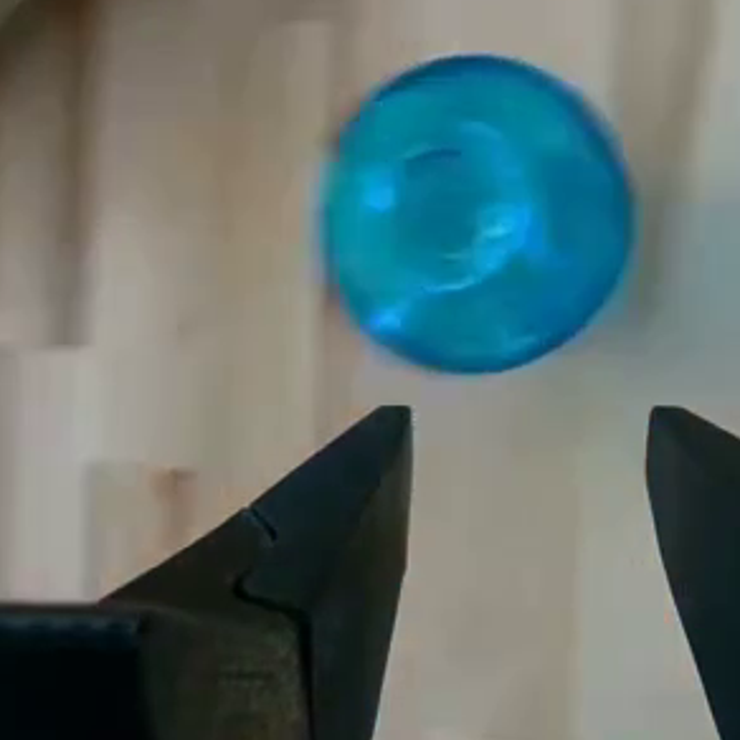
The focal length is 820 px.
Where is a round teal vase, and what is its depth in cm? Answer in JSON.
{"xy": [475, 214], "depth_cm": 16.1}
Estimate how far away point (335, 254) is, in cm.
17.5
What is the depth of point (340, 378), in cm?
27.0
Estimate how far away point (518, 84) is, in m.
0.17
